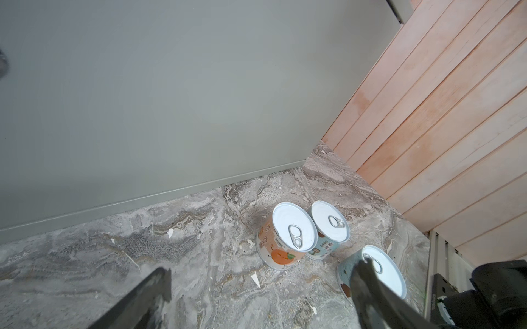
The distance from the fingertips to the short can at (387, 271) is 294 mm.
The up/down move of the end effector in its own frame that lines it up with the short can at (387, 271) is 172 mm down.
